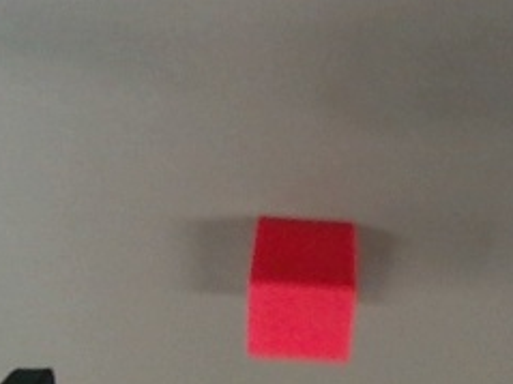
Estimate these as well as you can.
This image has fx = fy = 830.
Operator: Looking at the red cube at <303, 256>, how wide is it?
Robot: 1.3 inches
